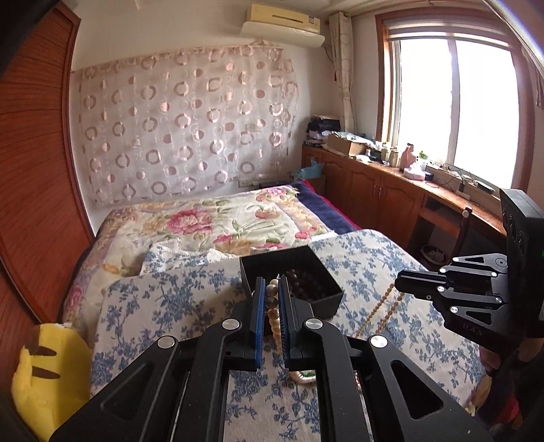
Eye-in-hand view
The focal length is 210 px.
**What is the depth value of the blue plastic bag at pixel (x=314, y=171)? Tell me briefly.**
Estimated at 76.6 inches.

